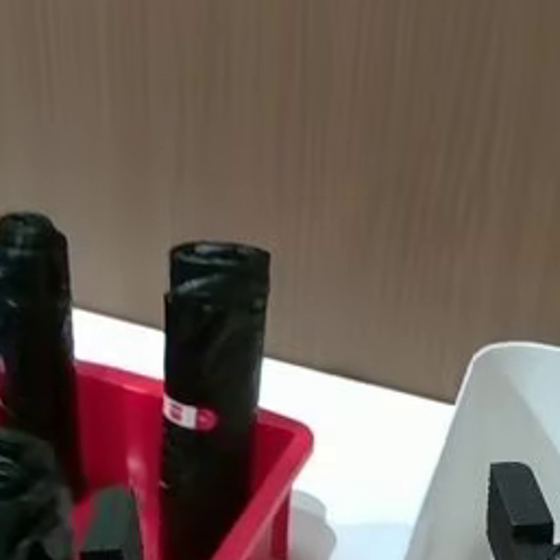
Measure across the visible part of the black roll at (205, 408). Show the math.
Actual size ≈ 4.2 cm
Edges: (165, 405), (256, 413)
Apparent size = √((256 − 165)² + (413 − 405)²) = 91 px
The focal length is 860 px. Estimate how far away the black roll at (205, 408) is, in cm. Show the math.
Depth = focal length × actual size / apparent size = 860 × 4.2 / 91 = 39.7 cm
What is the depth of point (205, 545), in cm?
40.5
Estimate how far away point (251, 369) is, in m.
0.392
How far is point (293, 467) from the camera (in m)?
0.399
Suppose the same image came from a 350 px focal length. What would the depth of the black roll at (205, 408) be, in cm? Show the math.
Depth = focal length × actual size / apparent size = 350 × 4.2 / 91 = 16.2 cm
